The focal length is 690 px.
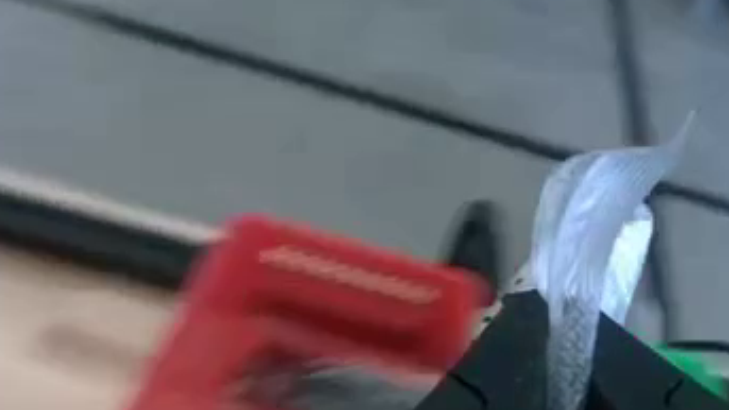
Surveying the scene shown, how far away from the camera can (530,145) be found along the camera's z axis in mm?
1964

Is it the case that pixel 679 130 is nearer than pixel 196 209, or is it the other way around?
pixel 196 209

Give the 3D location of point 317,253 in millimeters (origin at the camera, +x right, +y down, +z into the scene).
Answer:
(-20, 22, 316)

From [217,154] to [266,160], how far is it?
0.11 metres

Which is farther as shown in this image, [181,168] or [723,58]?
[723,58]

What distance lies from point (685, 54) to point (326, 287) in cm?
272.3

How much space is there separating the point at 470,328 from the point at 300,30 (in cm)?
197.7

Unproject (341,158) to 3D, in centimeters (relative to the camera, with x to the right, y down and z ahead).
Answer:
(-5.2, -11.8, 176.9)

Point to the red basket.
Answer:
(304, 343)

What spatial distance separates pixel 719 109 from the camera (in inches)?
93.16

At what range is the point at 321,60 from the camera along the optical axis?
206.1 centimetres

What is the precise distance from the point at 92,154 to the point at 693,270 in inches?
58.30

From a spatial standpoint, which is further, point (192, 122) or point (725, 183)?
point (725, 183)

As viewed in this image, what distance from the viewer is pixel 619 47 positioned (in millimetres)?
2536

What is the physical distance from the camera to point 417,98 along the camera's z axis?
2019mm

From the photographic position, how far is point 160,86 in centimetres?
183.9

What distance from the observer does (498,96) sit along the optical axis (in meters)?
2.12

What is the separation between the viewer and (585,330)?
86 millimetres
